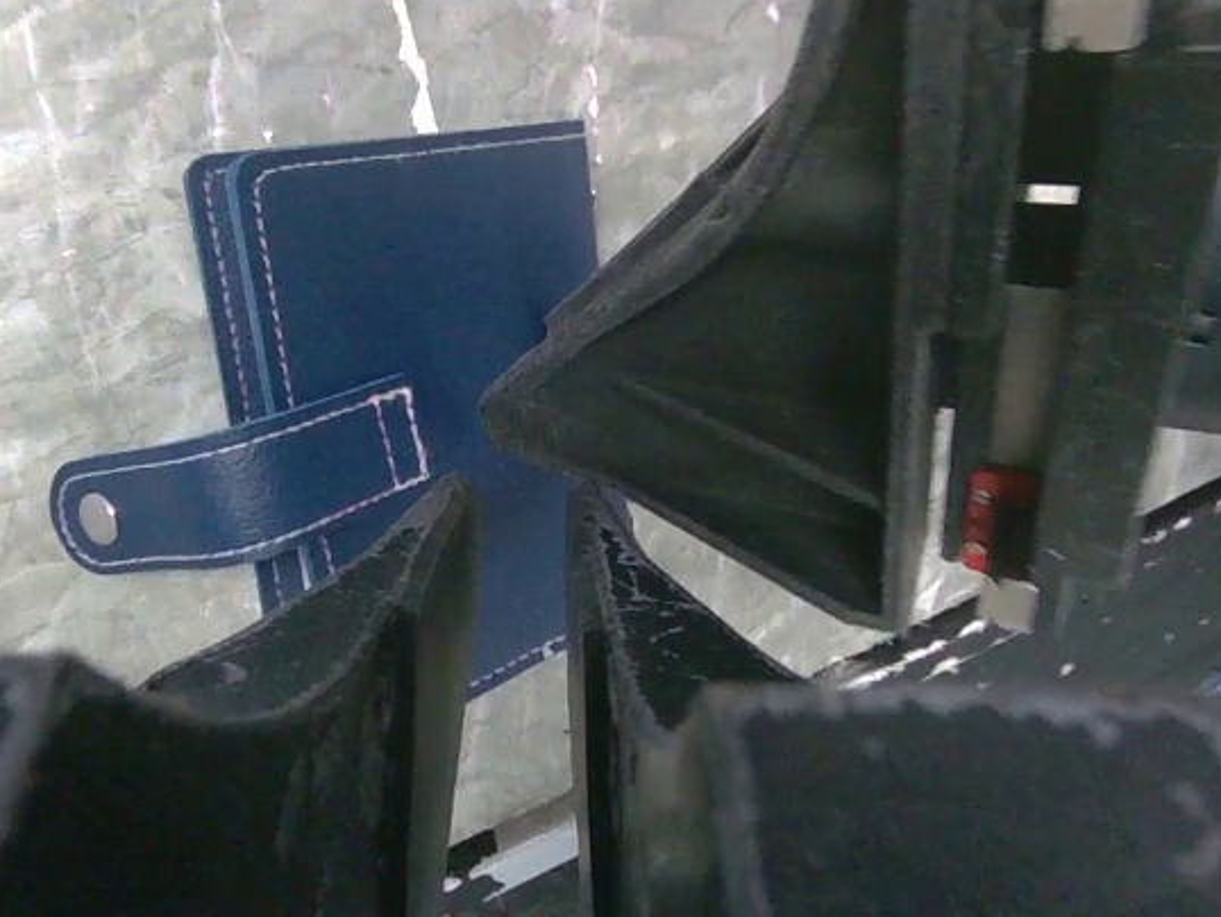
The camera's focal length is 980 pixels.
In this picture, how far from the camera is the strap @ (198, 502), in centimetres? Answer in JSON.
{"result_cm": 15.6}
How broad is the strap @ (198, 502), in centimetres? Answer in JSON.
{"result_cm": 2.1}
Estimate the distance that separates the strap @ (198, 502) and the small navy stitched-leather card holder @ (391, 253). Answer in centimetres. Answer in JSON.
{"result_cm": 5.3}
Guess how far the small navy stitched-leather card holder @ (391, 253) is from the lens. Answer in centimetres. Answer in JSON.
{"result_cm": 17.1}
